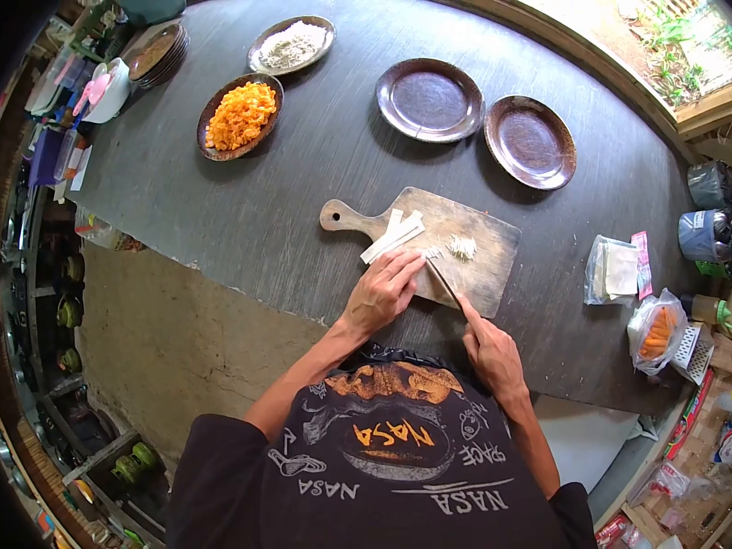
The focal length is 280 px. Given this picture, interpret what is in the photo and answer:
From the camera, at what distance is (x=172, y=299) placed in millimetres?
1584

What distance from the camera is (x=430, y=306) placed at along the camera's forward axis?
44.6 centimetres

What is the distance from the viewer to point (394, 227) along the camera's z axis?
42.9 cm

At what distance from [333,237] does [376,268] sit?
0.334ft

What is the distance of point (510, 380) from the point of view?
34.8 centimetres

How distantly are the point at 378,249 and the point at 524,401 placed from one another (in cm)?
32.5

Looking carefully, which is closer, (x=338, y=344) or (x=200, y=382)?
(x=338, y=344)

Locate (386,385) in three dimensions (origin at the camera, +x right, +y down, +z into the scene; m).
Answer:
(0.024, 0.134, 0.320)

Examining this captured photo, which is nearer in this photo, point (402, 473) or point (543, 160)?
point (402, 473)

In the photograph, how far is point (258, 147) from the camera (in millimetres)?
449

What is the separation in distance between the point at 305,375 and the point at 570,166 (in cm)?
58.8

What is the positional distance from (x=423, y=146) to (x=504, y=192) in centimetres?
16.1

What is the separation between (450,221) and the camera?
425 millimetres

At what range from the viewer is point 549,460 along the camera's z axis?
0.305 metres

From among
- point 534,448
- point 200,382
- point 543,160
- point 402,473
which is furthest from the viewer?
point 200,382

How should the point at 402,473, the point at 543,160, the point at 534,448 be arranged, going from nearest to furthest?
the point at 402,473
the point at 534,448
the point at 543,160

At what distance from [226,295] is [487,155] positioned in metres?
1.512

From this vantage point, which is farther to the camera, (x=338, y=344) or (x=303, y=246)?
(x=303, y=246)

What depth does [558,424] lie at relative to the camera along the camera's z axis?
1.765 feet

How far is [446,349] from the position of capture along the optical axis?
44.5cm

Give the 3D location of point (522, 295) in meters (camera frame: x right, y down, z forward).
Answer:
(0.274, 0.036, 0.439)

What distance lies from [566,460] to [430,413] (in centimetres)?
71.6

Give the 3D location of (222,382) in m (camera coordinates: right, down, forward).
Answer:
(-0.930, 0.677, 1.534)
